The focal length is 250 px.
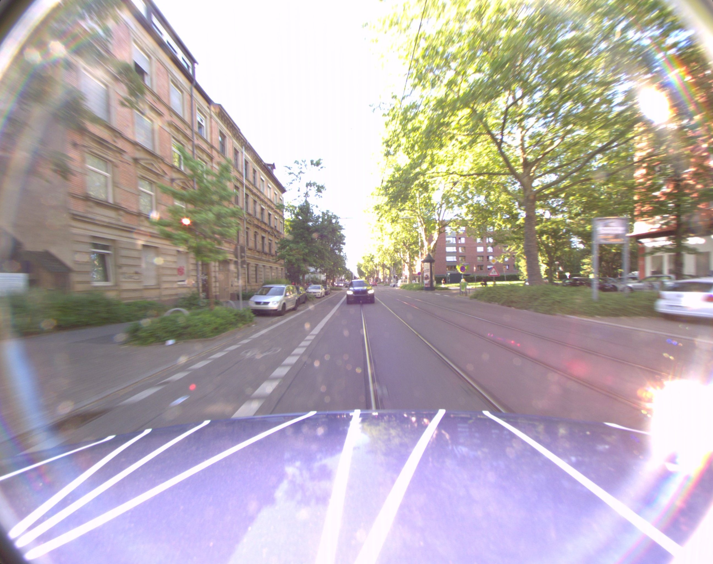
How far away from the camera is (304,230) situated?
2294 cm

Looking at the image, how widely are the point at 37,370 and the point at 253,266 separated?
2132cm

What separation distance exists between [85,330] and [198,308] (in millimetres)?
5488

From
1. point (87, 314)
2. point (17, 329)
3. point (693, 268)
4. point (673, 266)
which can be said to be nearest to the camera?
point (17, 329)

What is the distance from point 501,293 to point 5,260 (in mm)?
22951

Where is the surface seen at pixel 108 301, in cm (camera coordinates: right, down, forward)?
(-922, 61, 926)

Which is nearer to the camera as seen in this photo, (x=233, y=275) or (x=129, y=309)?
(x=129, y=309)

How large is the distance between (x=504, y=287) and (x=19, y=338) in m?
20.9

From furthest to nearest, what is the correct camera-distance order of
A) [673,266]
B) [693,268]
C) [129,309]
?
[693,268]
[673,266]
[129,309]

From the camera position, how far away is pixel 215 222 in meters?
8.49

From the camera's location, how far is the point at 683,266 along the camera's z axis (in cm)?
1742

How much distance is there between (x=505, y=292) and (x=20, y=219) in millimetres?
22532

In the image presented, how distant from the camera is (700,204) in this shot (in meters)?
13.5

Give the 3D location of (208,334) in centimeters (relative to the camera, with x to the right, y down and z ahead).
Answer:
(-443, 148, 742)

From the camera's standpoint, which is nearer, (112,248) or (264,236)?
(112,248)

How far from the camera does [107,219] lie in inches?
426

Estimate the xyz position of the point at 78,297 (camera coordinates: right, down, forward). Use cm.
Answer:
(-1076, 47, 965)

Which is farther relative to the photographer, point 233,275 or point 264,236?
point 264,236

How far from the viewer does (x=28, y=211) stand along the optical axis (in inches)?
367

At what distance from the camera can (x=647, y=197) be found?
16991mm

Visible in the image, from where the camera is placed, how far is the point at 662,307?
27.6 ft

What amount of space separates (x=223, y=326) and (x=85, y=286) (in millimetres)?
6631

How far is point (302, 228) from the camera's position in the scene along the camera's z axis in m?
23.1
